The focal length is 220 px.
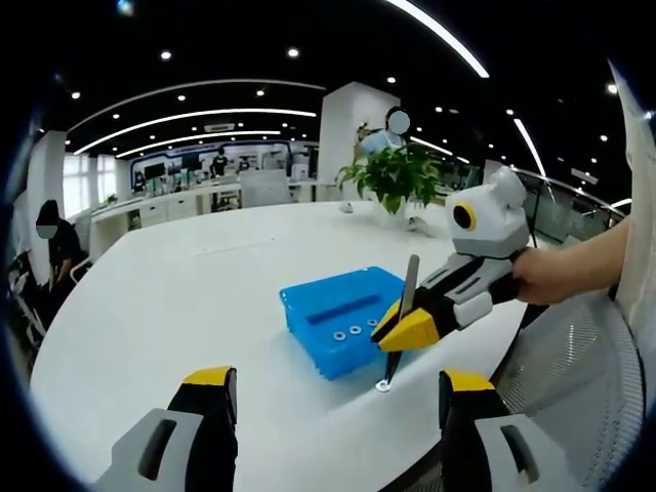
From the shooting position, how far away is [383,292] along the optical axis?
33.5 cm

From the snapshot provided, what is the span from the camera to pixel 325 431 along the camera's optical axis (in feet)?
0.50

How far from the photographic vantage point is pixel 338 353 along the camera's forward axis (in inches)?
7.29

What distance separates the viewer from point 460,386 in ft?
0.26

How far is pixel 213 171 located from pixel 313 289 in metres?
5.14

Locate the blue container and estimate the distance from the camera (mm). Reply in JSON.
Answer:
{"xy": [309, 332], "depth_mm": 205}

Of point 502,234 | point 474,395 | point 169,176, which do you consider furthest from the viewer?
point 169,176

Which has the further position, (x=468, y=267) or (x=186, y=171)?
(x=186, y=171)

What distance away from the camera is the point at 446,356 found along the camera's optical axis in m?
0.24

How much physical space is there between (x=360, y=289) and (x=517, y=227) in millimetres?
239

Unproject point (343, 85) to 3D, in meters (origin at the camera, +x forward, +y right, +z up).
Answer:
(2.490, 0.058, 2.810)

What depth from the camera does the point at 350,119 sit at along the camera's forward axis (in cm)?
256.9

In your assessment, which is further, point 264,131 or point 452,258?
point 264,131

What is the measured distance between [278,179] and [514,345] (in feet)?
6.33

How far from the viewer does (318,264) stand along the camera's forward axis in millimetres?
465

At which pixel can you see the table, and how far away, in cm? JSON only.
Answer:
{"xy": [206, 298], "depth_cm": 31.5}

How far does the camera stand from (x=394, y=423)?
0.522ft

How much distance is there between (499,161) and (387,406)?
5.61 metres

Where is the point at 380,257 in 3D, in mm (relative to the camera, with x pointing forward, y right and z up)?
(524, 100, 20)
